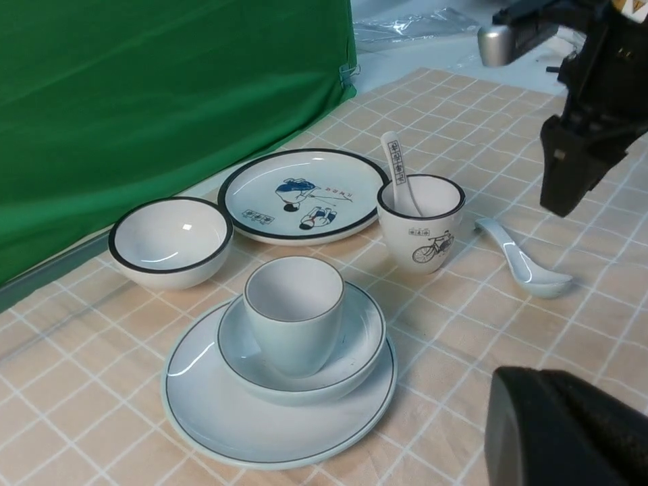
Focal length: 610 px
closer: the point at x=215, y=25 or the point at x=176, y=341:
The point at x=176, y=341.
extra depth of the point at x=447, y=60 over the point at x=489, y=287:
46.4 cm.
real distance the point at x=176, y=341 to the point at x=478, y=452:
24.3 cm.
depth at the point at x=178, y=99:
68.9 cm.
the point at x=478, y=452 distance from viewpoint:
41.8 cm.
estimated depth of the point at x=241, y=306:
47.8 cm.
